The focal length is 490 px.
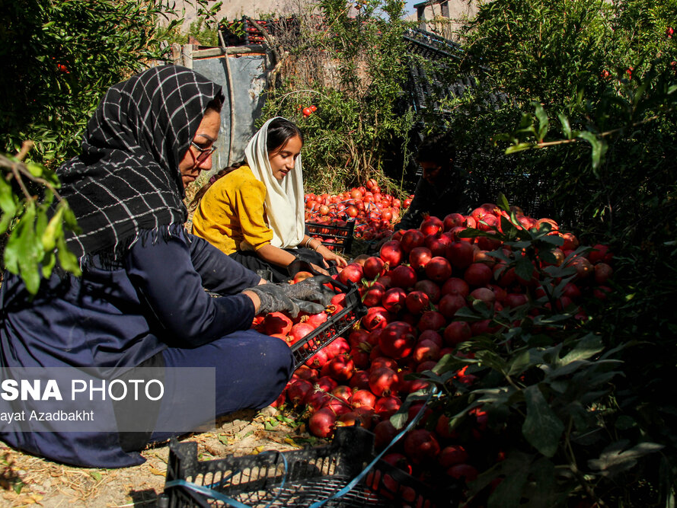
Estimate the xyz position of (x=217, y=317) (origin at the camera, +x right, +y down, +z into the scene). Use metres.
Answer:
(-0.53, 0.28, 2.16)

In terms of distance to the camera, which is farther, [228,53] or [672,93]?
[228,53]

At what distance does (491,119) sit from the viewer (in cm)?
351

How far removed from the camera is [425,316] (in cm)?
256

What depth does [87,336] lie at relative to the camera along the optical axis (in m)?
1.85

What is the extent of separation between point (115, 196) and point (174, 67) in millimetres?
705

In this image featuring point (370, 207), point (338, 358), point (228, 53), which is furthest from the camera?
point (228, 53)

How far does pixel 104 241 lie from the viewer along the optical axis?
71.9 inches

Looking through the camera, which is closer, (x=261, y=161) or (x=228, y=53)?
(x=261, y=161)

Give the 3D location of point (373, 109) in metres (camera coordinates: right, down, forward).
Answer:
(0.49, -2.03, 6.92)

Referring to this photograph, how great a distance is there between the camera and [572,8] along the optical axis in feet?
10.3

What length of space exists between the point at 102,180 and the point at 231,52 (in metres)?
7.30

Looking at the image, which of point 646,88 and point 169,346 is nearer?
point 646,88

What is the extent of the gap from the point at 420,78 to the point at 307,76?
134 inches

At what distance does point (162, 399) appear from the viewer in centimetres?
202

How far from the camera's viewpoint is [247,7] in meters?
23.6

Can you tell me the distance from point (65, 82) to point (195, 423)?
2596 mm

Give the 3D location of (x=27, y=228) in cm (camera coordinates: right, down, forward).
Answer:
(-40, -3, 62)

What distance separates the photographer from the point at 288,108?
23.6 feet

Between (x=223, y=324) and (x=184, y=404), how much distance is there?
0.37m

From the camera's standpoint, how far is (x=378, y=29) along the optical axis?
7.06m

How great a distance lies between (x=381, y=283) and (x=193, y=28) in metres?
11.0

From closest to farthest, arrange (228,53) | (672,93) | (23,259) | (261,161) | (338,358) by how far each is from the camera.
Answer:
(23,259)
(672,93)
(338,358)
(261,161)
(228,53)
